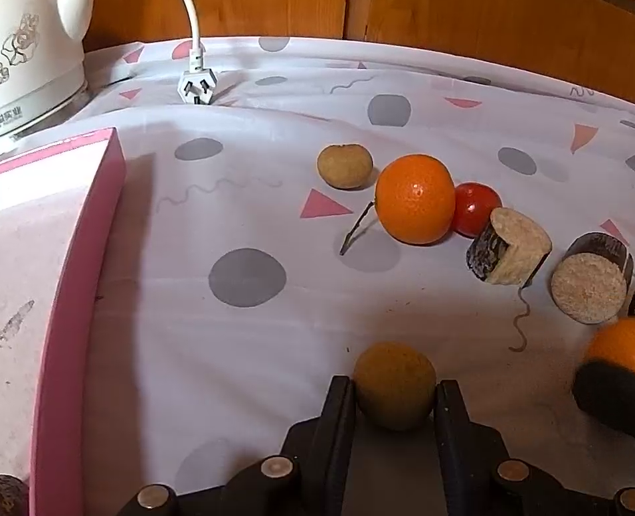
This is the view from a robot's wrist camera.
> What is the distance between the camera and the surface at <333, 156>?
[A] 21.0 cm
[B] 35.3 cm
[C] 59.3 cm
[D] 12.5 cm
A
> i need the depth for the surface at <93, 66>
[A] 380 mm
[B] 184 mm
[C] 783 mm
A
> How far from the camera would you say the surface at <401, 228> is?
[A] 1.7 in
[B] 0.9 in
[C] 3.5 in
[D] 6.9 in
D
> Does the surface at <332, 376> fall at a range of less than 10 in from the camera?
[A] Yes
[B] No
A
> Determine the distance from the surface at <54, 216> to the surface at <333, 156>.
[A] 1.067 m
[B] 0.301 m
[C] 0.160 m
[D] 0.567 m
C
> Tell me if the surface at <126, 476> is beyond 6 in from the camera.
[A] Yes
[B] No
B
